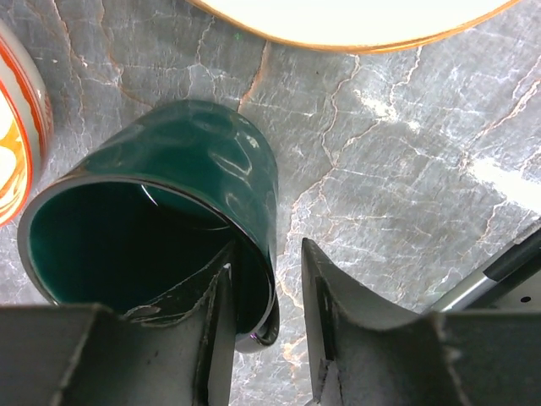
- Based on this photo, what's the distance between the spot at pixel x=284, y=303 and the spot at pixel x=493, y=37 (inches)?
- About 7.9 inches.
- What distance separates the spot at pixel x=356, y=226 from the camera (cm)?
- About 20.3 centimetres.
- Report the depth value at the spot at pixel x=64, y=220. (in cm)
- About 12.3 centimetres.
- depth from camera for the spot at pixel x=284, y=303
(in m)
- About 0.247 metres.
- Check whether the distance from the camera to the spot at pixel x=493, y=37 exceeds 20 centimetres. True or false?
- False.
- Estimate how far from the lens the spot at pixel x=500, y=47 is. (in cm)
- About 14.4 centimetres.
